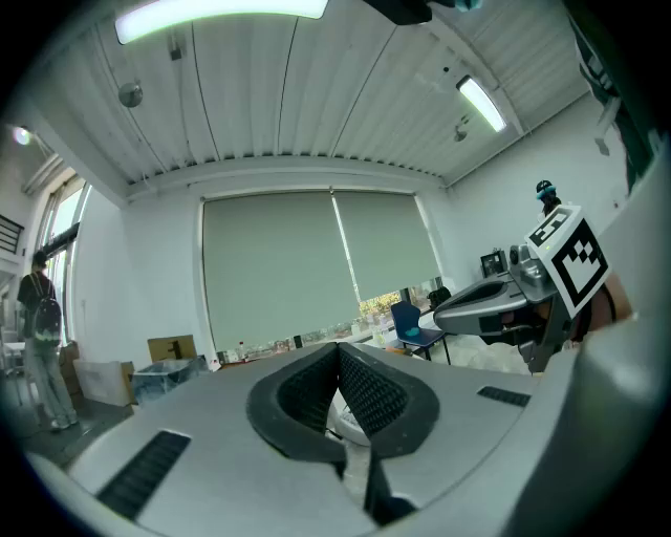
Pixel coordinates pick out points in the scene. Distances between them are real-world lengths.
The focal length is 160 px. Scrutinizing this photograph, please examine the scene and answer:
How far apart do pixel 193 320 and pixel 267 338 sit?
0.869 metres

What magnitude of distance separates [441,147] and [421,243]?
1951 millimetres

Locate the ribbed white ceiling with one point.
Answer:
(315, 94)

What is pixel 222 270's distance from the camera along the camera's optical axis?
1.729m

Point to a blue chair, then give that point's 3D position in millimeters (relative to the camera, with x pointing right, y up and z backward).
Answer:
(407, 319), at (976, -744, -2015)

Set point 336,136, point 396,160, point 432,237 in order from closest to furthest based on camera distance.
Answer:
point 336,136, point 396,160, point 432,237

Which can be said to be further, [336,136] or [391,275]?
[391,275]

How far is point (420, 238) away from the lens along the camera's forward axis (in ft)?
9.703

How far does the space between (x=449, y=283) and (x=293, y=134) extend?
369.0 cm

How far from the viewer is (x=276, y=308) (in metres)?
1.846

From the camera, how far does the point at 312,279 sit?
207.7 centimetres

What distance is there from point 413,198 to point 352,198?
1.587 metres

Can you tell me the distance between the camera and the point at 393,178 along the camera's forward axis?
9.132 feet

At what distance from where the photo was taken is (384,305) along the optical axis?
2.538m

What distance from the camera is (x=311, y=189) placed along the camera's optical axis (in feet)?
7.722

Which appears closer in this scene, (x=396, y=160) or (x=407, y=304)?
(x=407, y=304)

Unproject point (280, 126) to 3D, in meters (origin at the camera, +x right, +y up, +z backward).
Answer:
(-0.674, 1.687, -1.507)

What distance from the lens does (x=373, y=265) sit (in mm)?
2431

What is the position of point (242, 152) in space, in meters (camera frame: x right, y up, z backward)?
(-1.257, 1.521, -1.698)
